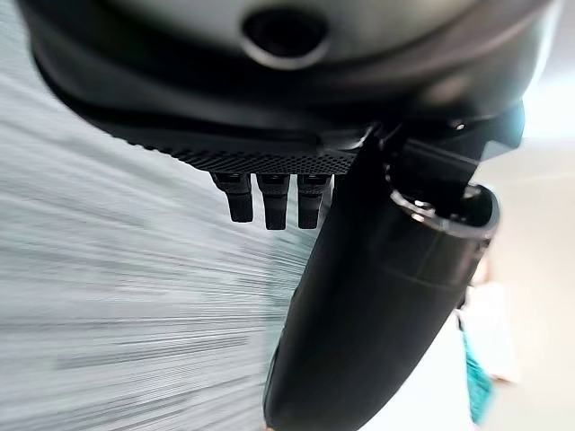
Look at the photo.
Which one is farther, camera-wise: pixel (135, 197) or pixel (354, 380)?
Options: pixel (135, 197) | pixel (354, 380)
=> pixel (135, 197)
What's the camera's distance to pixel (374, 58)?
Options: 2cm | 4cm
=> 4cm
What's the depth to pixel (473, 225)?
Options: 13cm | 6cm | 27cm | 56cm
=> 6cm
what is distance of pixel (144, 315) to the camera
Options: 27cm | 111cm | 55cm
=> 55cm
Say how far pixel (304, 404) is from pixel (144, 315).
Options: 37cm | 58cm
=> 58cm
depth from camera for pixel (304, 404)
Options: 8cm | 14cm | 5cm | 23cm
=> 8cm
